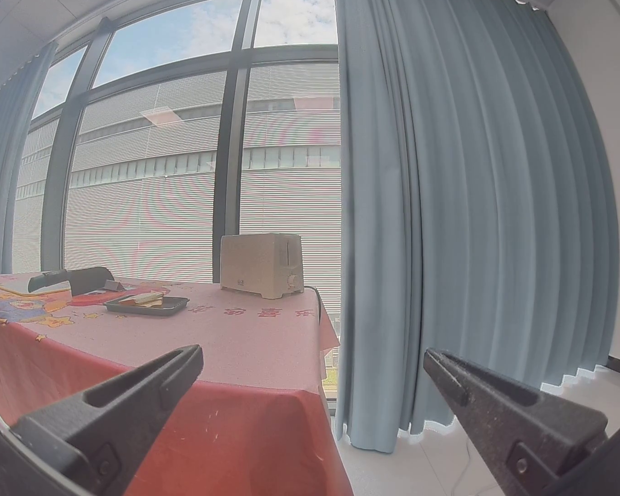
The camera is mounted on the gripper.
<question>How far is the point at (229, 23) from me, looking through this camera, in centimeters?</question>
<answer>111.0</answer>
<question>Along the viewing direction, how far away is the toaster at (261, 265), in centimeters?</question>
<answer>58.2</answer>
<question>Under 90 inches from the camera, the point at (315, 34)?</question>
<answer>Yep.</answer>
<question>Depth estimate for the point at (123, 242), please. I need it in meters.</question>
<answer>1.185</answer>
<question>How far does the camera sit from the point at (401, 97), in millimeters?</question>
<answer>878</answer>
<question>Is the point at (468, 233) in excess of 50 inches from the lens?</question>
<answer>Nope.</answer>
